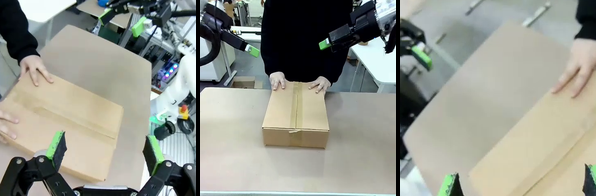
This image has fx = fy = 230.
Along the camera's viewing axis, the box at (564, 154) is 392 millimeters out.
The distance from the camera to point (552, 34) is 1927 millimeters.
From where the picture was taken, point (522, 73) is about 672 millimeters away.
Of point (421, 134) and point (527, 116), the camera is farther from point (421, 134).
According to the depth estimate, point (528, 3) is 2284 millimeters from the camera.
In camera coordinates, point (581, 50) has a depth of 453 millimeters.
